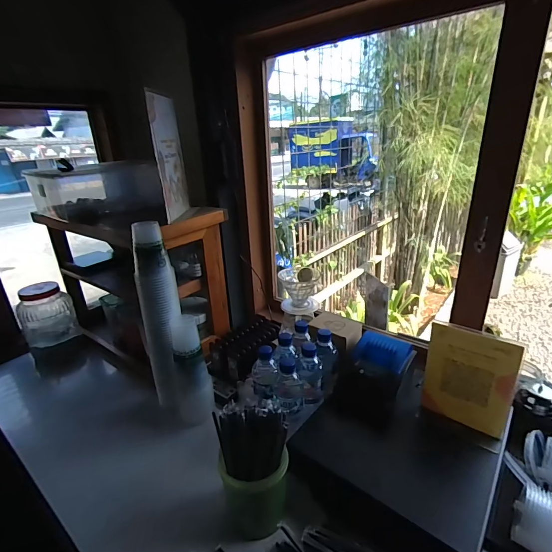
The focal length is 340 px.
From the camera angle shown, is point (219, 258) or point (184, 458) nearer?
point (184, 458)

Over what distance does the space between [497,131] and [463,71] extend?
2133mm

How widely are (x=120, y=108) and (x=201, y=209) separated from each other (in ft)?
1.826

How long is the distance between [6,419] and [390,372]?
94.8 centimetres

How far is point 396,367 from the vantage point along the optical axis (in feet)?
2.346

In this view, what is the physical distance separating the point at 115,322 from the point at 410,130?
7.068 feet

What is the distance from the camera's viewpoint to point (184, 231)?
863 millimetres

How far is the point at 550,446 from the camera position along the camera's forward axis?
63.2cm

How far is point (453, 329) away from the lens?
2.086ft

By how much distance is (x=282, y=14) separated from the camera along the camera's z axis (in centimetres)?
89.9

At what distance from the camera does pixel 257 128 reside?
98.9 cm

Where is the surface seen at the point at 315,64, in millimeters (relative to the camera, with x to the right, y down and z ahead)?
(245, -1306, 2079)

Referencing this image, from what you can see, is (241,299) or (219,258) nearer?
(219,258)

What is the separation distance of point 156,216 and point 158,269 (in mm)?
417

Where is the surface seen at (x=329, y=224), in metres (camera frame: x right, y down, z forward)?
(0.432, -0.420, 2.736)

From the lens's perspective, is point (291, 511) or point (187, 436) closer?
point (291, 511)

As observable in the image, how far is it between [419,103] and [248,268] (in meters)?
1.814

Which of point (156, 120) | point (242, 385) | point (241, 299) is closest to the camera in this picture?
point (156, 120)

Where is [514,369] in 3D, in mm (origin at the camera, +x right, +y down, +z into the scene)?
(408, 160, 575)

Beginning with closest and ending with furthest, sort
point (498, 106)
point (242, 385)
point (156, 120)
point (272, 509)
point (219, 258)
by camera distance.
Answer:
1. point (272, 509)
2. point (498, 106)
3. point (156, 120)
4. point (242, 385)
5. point (219, 258)

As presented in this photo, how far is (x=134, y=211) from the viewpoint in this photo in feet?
3.496

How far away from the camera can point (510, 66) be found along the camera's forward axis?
614 millimetres

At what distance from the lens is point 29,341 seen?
104.6cm
